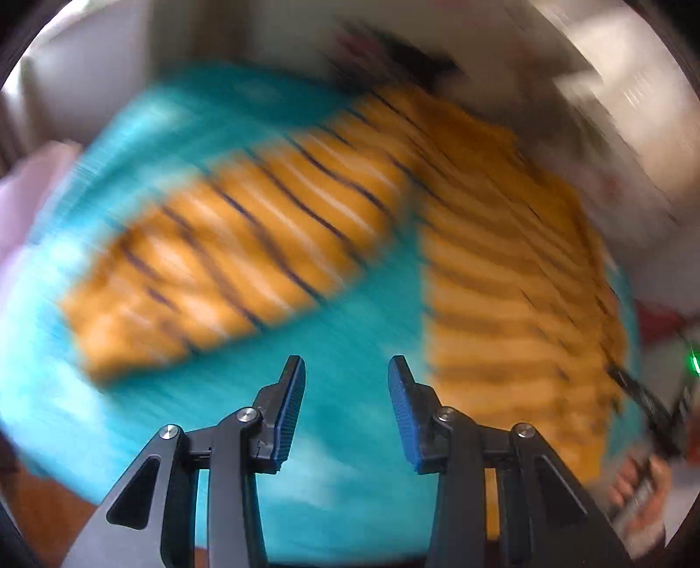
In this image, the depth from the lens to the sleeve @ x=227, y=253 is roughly 12.6 cm.
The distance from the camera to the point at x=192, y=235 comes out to 12.2 cm.
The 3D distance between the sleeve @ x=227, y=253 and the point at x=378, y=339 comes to 9.1 cm.
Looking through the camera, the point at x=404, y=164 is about 19.6 cm away.
